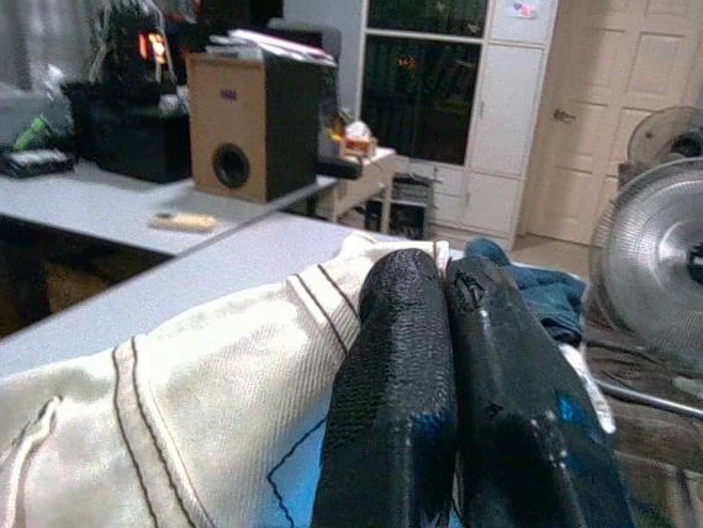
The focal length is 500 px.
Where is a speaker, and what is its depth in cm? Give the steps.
Position in the image: (255, 157)
Edges: (252, 200), (254, 60)
Span in pixels = sqrt((254 - 252)^2 + (200 - 60)^2) = 140 px
True span: about 32.3 cm
Depth = focal length * true span / span in pixels = 500 * 32.3 / 140 = 115.4 cm
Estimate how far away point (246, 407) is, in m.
0.098
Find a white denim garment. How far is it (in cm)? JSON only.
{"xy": [163, 429], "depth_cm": 10.1}
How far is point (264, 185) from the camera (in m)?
1.188
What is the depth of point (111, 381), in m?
0.117
